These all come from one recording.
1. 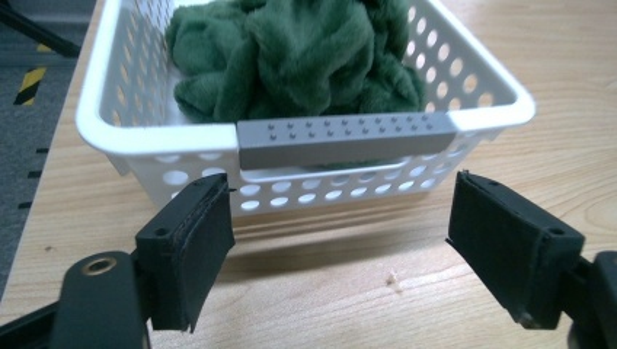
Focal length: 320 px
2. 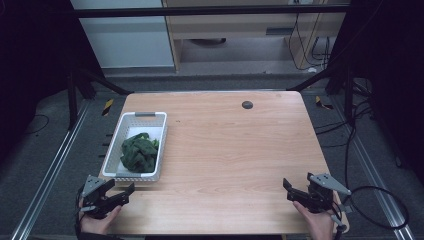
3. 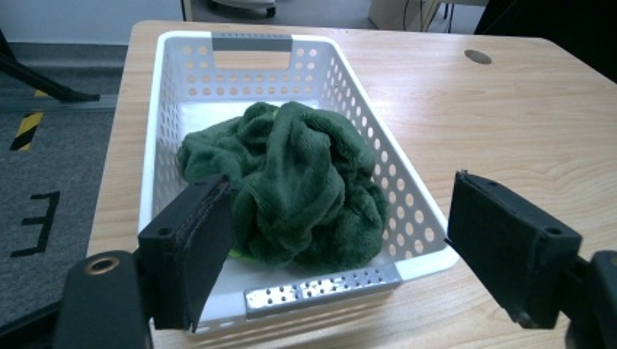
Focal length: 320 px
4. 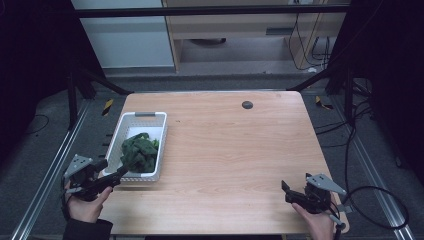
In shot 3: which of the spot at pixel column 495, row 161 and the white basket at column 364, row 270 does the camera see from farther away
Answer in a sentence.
The spot at pixel column 495, row 161 is further away.
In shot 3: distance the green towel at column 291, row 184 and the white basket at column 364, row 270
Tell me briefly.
Around 66 mm, point to point.
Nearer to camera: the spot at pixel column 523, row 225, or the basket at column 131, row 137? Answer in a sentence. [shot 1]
The closer one is the spot at pixel column 523, row 225.
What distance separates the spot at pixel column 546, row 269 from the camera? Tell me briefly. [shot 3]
Around 67 mm.
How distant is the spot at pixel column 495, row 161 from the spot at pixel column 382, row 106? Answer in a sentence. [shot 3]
I'd say 146 mm.
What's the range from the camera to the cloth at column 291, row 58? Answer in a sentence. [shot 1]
The cloth at column 291, row 58 sits about 132 mm away.
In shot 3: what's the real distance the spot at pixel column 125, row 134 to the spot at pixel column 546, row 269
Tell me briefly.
Roughly 328 mm.
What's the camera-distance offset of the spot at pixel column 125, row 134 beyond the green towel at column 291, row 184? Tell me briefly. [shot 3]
Around 106 mm deeper.
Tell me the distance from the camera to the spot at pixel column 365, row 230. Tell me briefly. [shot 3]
Somewhere near 221 mm.
